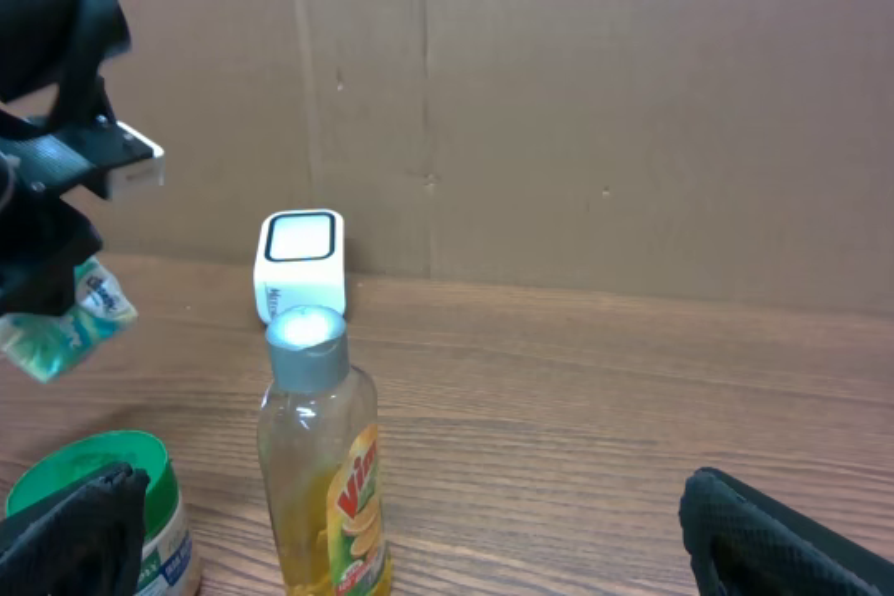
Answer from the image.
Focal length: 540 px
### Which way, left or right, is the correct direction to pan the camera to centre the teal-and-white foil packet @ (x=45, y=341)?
left

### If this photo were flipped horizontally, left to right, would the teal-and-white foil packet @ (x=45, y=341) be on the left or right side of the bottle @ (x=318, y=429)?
right

